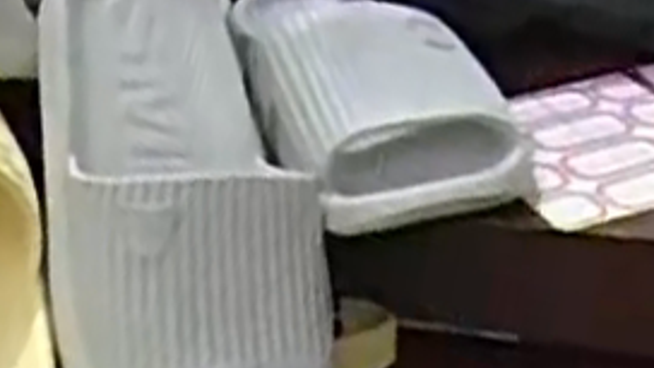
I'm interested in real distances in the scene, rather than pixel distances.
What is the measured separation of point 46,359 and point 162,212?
84 mm

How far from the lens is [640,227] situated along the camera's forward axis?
2.328 ft

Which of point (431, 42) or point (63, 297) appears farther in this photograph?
point (431, 42)

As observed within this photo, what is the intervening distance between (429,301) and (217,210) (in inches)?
5.08

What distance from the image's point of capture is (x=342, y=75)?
760mm

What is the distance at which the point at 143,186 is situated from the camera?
0.658 meters

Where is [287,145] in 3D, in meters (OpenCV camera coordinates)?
(-0.019, -0.019, 0.764)

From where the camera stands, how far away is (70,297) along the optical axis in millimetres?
667

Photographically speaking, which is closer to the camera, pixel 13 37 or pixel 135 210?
pixel 135 210

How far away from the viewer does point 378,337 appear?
0.755 m

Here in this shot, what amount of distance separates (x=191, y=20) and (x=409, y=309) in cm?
17.5

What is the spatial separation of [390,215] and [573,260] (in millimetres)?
86

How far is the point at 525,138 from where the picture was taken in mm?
754

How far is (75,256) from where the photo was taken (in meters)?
0.671

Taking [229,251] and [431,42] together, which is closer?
[229,251]

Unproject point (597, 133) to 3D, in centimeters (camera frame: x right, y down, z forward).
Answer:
(13.5, -2.5, 78.2)

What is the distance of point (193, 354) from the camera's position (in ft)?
2.142

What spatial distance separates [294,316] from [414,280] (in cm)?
6.7

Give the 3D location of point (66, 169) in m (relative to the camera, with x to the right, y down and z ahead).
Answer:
(-0.115, -0.006, 0.696)

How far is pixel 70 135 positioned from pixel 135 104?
0.038m

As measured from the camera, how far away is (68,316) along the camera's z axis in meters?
0.667
